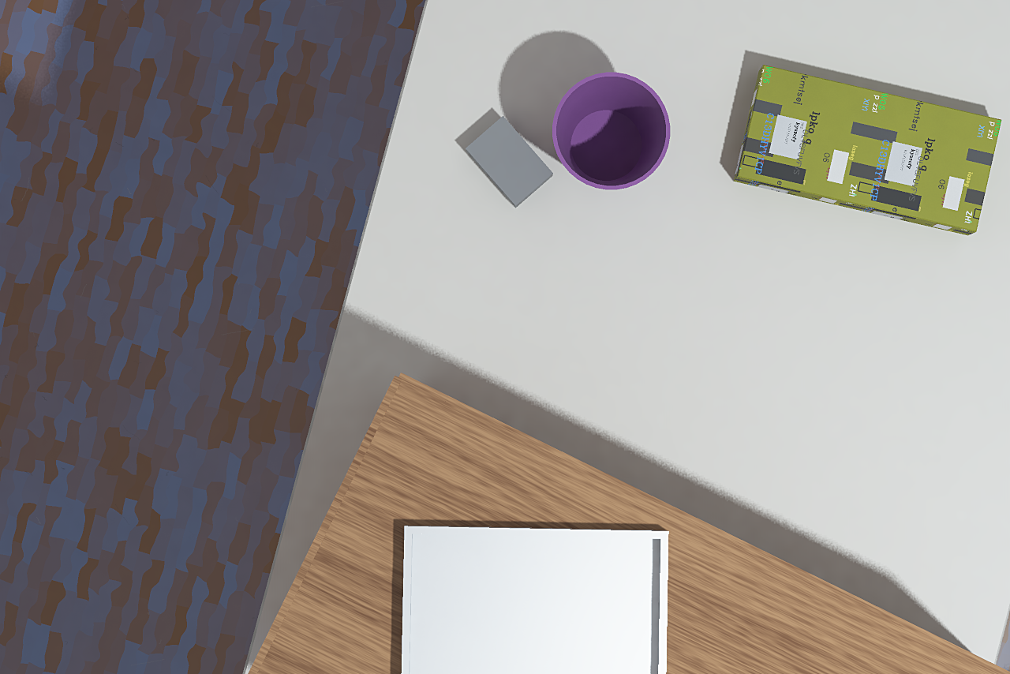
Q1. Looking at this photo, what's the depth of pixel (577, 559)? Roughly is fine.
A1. 1.7 m.

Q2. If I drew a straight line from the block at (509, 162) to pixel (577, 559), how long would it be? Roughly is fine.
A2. 0.4 m.

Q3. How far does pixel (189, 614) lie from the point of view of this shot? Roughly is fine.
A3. 2.8 m.

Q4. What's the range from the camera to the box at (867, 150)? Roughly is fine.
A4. 2.0 m.

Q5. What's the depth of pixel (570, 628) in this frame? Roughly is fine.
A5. 1.7 m.

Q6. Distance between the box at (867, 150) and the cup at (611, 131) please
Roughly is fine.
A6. 0.2 m.

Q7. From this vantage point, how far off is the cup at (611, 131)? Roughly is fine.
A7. 2.0 m.

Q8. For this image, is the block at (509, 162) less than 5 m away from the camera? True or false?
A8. True.

